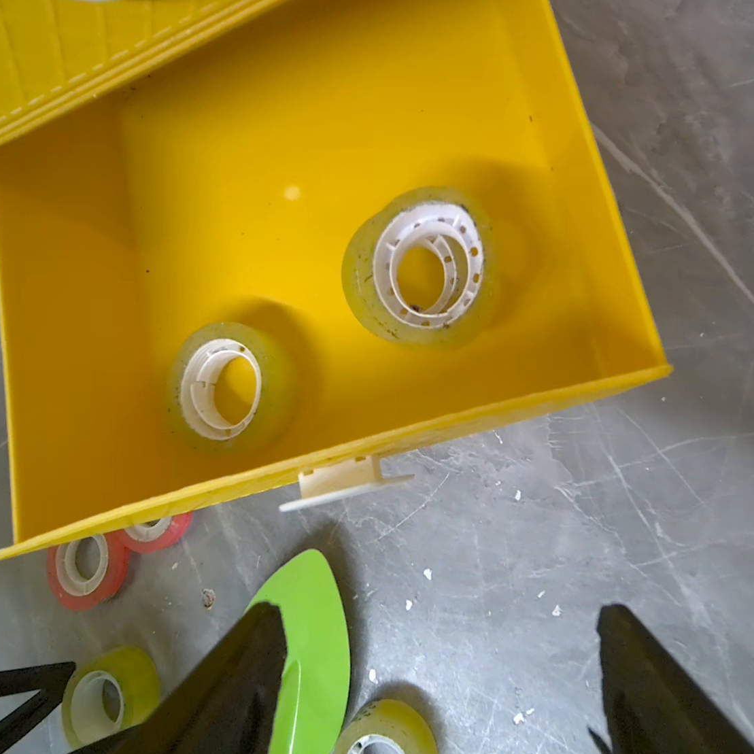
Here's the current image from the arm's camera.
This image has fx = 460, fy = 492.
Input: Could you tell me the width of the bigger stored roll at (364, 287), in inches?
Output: 2.2 in
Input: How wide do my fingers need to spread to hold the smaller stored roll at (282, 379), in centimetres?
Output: 5.0 cm
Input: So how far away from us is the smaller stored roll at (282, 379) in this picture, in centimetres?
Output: 17.6 cm
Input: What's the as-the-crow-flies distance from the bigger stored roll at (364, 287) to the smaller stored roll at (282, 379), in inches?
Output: 1.9 in
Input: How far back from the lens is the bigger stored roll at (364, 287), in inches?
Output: 6.4 in
